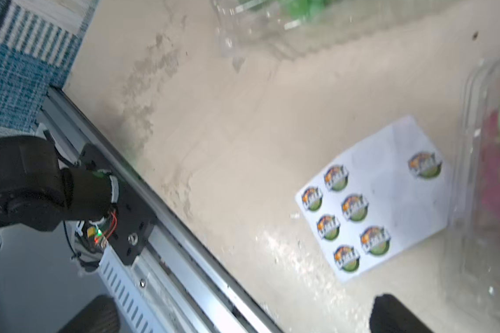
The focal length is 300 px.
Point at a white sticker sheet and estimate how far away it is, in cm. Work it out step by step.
Pixel: (375, 198)
Endpoints: (314, 234), (444, 160)
Span in the image = sqrt((444 - 314)^2 + (234 - 160)^2) = 150 px
Physical span: about 11.1 cm
Depth = focal length * physical span / span in the image = 300 * 11.1 / 150 = 22.2 cm
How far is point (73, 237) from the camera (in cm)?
45.0
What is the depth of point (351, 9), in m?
0.27
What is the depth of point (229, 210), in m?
0.31
